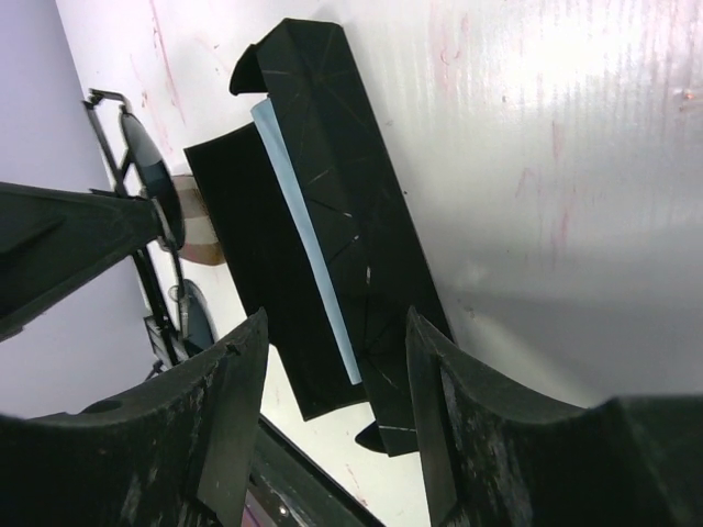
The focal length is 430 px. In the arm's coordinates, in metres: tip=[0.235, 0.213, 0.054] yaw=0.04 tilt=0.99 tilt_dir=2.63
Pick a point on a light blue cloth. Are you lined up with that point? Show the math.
Light blue cloth: pixel (261, 112)
Where the gripper would land if lowered vertically: (343, 320)
Gap right in the image ≈ -0.061 m
Gap up in the image ≈ 0.066 m
Image right, in the arm's axes = (cos(yaw), sin(yaw)) = (cos(0.04), sin(0.04)) = (0.999, 0.040)
Image up, in the arm's axes = (-sin(yaw), cos(yaw)) = (-0.040, 0.999)
Move = gap right * image right + gap up * image up = -0.061 * (0.999, 0.040) + 0.066 * (-0.040, 0.999) = (-0.064, 0.063) m
Target = tip + move = (0.235, 0.213) + (-0.064, 0.063) = (0.171, 0.276) m
Length of the move = sqrt((-0.064)^2 + 0.063^2) = 0.090 m
Lined up (within 0.02 m)? 0.090 >= 0.02, so no
